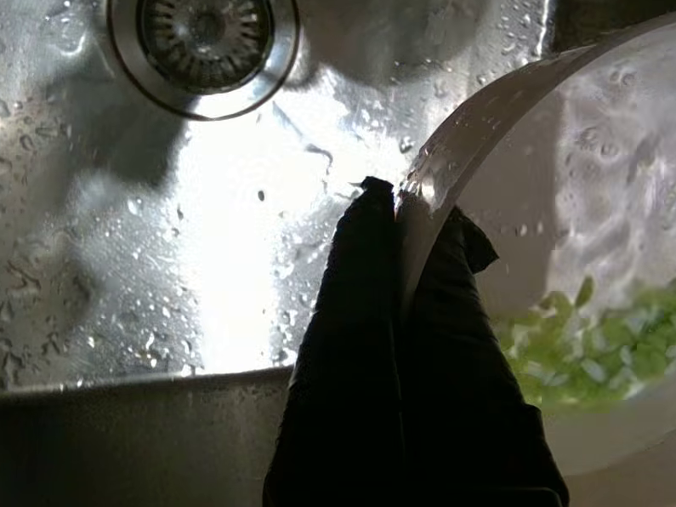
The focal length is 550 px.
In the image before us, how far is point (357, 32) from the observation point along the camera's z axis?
0.363 m

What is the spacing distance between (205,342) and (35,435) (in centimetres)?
14.2

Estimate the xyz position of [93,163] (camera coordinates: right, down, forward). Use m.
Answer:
(-0.164, -0.060, 0.371)

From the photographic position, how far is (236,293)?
1.407 ft

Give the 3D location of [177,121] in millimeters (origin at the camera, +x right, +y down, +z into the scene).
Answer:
(-107, -88, 369)

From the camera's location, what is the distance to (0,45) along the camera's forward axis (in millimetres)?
332

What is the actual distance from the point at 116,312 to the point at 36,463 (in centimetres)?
12.1

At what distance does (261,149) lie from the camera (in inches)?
15.20

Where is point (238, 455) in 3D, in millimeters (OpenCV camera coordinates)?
(-75, 153, 418)

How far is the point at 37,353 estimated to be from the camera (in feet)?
1.389

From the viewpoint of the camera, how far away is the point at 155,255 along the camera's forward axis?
0.406 meters

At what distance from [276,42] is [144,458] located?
312 millimetres

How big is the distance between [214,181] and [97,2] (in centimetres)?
13.1

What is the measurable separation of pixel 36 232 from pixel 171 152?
11.0 centimetres

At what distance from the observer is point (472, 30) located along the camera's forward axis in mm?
374

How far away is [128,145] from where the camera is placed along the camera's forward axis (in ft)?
1.215

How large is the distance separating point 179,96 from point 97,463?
0.270 m

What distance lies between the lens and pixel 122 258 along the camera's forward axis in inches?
15.87
